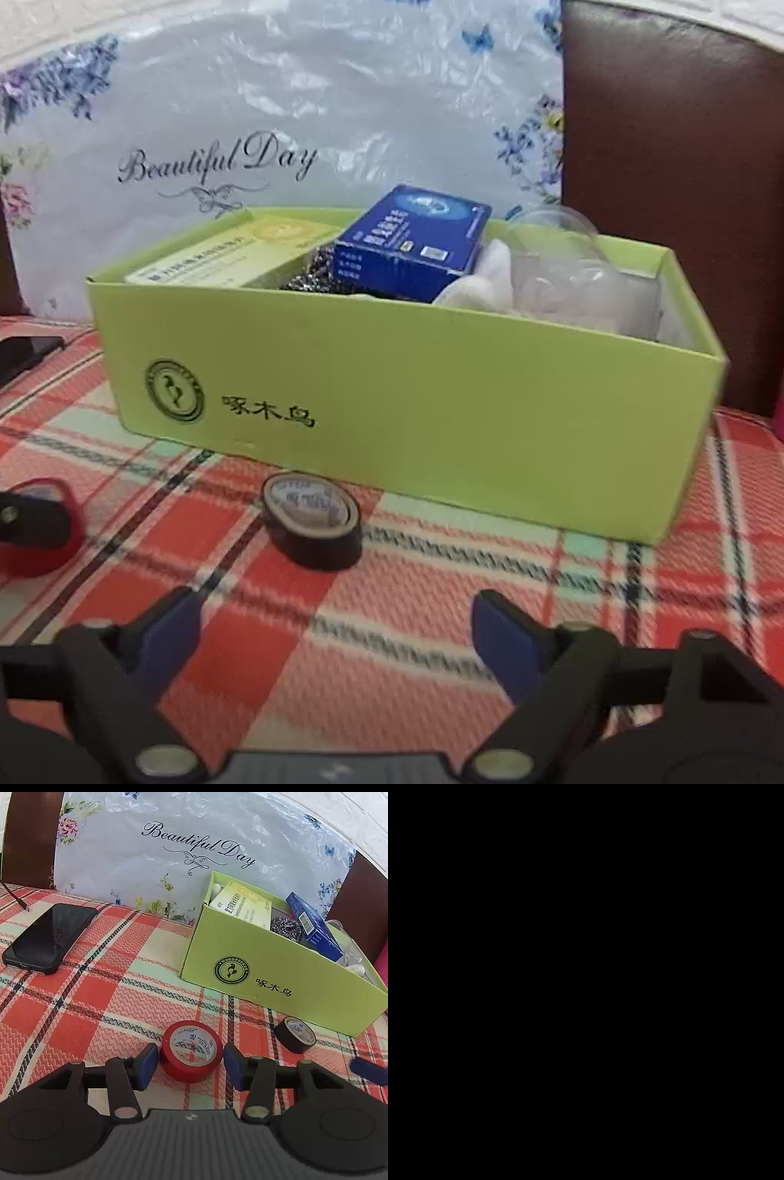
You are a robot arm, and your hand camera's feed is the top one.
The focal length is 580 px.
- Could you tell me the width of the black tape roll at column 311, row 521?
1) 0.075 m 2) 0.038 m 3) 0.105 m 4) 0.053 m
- 2
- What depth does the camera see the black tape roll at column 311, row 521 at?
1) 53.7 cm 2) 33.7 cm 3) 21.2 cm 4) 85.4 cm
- 3
